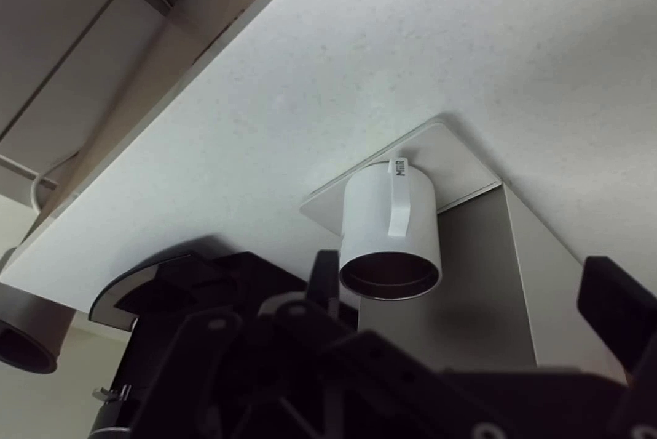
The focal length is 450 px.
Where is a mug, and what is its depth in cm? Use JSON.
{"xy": [372, 208], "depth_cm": 36.4}
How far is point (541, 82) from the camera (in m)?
0.355
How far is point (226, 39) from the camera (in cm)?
34.9
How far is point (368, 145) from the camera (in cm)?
41.5
